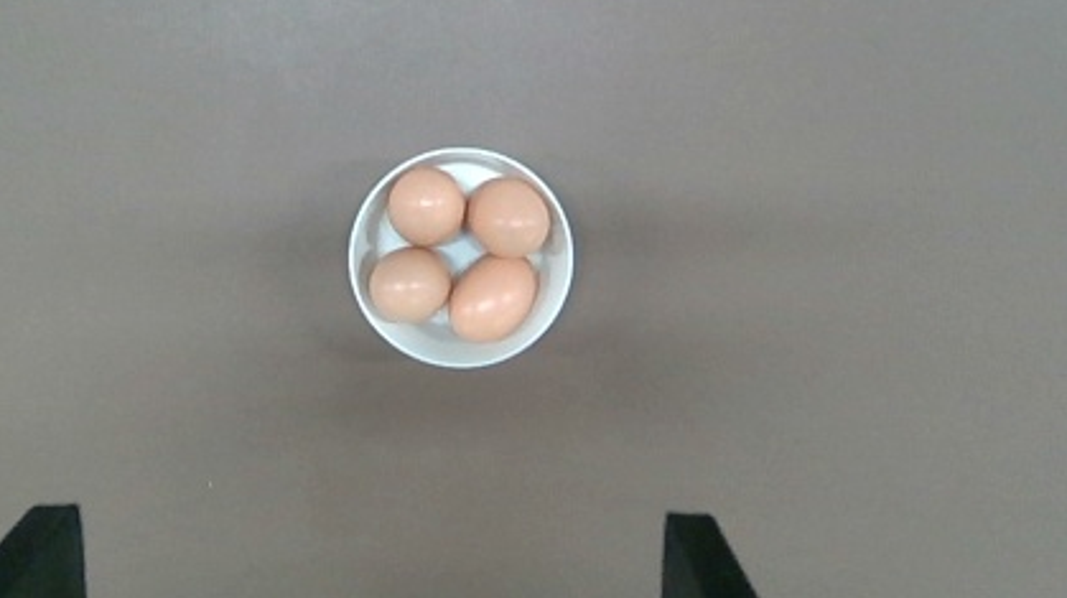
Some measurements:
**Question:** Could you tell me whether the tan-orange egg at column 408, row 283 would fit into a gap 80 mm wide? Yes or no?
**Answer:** Yes

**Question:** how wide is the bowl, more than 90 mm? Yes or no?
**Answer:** Yes

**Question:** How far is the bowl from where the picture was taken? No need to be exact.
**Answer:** About 541 mm from the camera.

